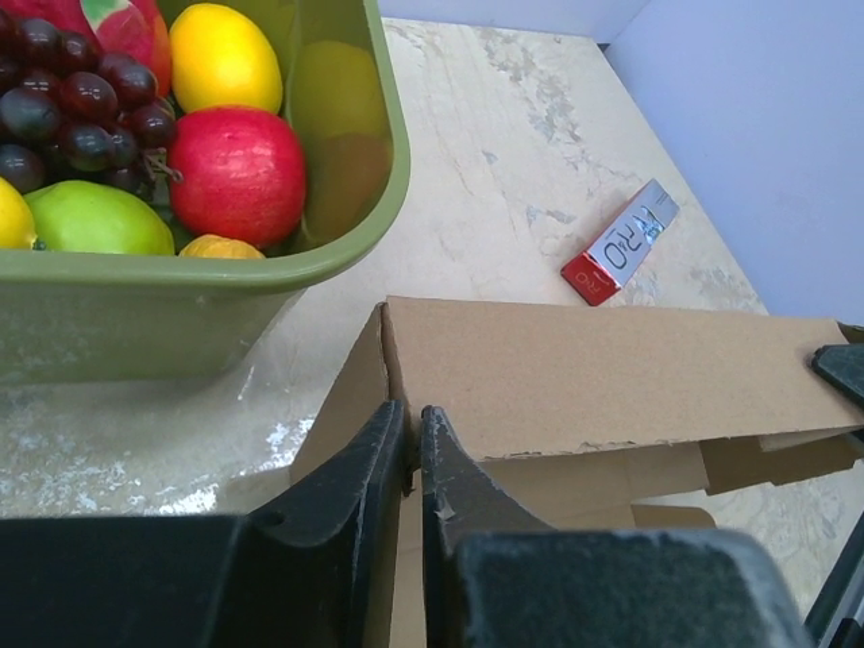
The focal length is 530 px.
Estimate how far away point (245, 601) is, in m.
0.04
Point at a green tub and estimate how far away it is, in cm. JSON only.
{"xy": [83, 316], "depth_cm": 17.8}
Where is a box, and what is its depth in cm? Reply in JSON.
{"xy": [596, 411], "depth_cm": 17.6}
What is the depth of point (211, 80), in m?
0.30
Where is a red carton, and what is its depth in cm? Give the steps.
Pixel: (598, 273)
Opposite edges: (608, 228), (642, 261)
Size in pixels = sqrt((642 - 608)^2 + (261 - 228)^2) = 47 px
Actual size: about 4.6 cm
Depth = focal length * actual size / size in pixels = 530 * 4.6 / 47 = 51.9 cm
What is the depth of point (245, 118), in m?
0.27
